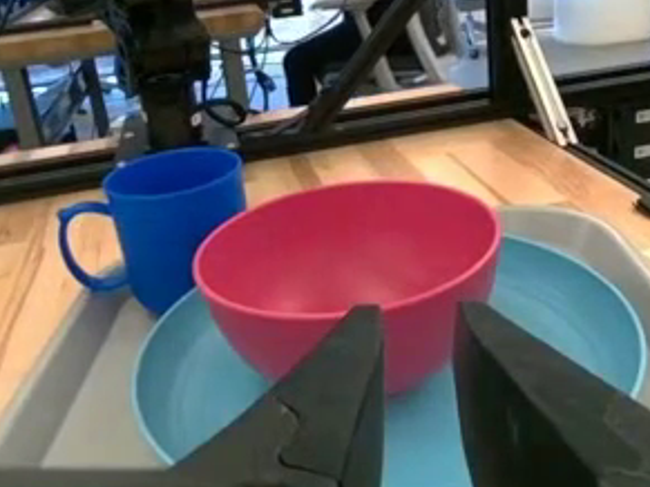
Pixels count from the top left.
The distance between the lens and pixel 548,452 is 6.9cm.
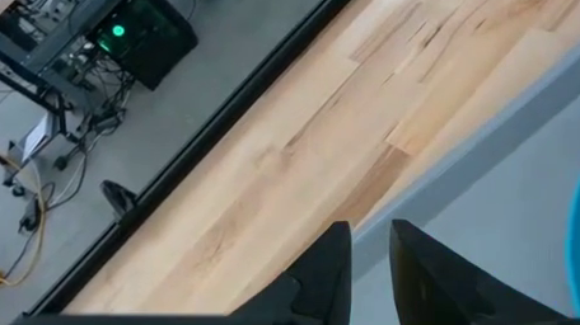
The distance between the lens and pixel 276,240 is 36.3cm.
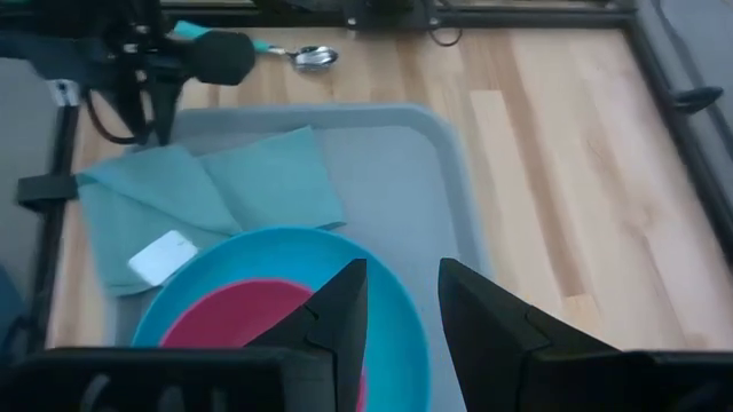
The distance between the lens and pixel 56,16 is 22.9cm.
